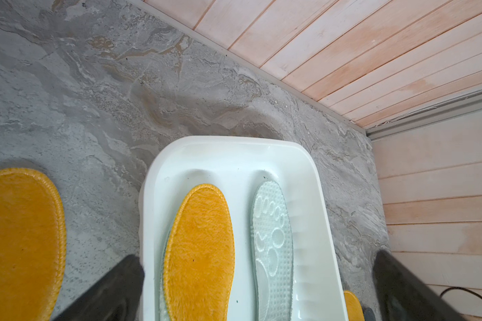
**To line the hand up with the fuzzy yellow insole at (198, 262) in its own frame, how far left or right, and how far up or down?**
Left: 6.1 centimeters and down: 13.1 centimeters.

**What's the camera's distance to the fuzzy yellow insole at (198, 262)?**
23.7 centimeters.

